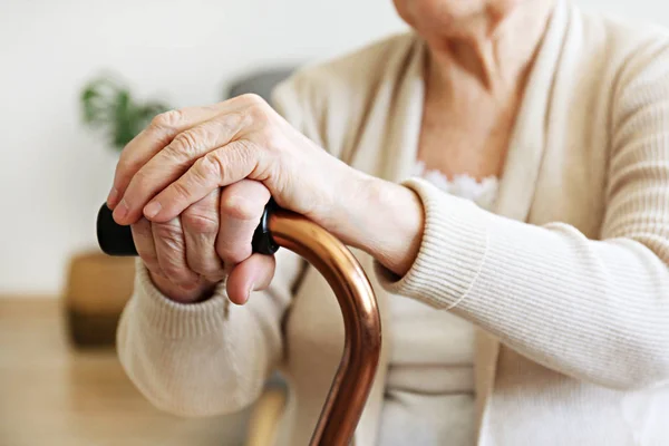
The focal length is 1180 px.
Measured in 3D, the distance from the ribbed knit cuff at column 443, row 250 to the green potted plant at column 96, row 268 is 161.1 cm.
The camera's distance to the ribbed knit cuff at column 443, row 250 comes out to 81.5 cm.
Between the green potted plant at column 96, row 268 and the black rubber grip, the bigger item is the green potted plant.
Side to side, the width of the ribbed knit cuff at column 443, row 250 is about 7.6 cm.
A grasp on the black rubber grip requires a jaw opening of about 3.8 cm.
The range from the camera to the green potted plant at column 96, row 268 is 232.9 cm.
